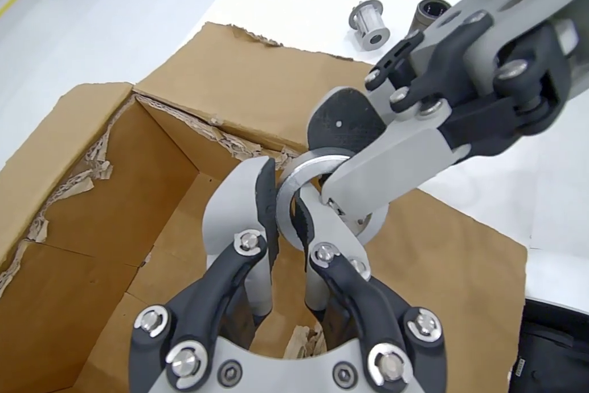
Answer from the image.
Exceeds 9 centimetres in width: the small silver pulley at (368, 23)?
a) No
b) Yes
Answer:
a
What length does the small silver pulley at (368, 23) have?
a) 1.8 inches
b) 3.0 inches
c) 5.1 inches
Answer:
b
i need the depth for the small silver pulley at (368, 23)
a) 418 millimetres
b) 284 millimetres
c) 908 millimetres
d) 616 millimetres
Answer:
a
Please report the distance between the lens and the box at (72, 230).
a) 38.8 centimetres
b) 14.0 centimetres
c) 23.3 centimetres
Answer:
c
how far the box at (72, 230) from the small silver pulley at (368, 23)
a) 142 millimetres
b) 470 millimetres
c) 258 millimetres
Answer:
b
